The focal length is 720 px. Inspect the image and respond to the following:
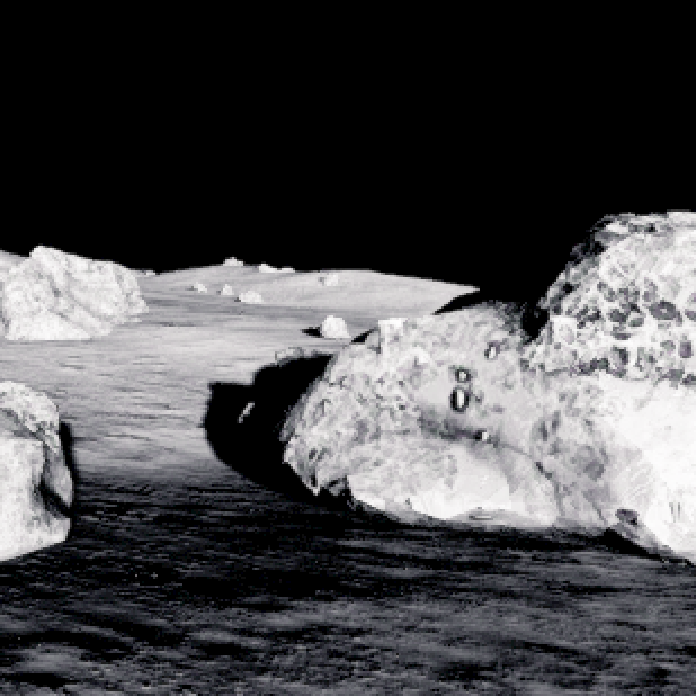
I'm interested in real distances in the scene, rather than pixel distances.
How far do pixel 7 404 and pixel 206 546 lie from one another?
15.8 feet

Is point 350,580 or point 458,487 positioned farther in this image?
point 458,487

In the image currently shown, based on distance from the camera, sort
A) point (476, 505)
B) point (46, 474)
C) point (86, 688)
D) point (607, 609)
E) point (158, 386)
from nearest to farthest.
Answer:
point (86, 688) < point (46, 474) < point (607, 609) < point (476, 505) < point (158, 386)

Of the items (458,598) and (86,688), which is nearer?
(86,688)

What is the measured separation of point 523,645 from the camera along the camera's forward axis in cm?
1089

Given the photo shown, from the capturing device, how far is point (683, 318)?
15.4 metres

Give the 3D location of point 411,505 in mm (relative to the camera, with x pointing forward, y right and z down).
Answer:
(16556, 1224, 3486)

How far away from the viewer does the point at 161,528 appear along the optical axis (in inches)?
603

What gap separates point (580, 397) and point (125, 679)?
11.0m

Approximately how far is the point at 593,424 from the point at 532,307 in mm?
3231

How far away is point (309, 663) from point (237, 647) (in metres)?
0.92

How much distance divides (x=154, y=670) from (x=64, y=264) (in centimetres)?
6295

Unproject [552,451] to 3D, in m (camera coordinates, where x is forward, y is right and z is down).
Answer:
(15.92, 3.96, 2.12)

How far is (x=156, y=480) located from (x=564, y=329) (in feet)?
43.6

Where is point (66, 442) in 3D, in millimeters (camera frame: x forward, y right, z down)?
(27644, -11457, 3907)

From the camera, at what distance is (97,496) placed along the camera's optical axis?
60.2ft

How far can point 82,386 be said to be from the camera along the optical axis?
39.0 meters

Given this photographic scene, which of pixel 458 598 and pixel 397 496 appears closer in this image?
pixel 458 598

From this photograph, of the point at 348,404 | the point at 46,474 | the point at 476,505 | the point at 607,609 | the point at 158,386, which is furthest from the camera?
the point at 158,386

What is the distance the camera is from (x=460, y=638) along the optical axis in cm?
1077

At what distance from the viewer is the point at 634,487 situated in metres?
14.7

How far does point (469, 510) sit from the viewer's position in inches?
638

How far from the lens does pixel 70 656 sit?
310 inches
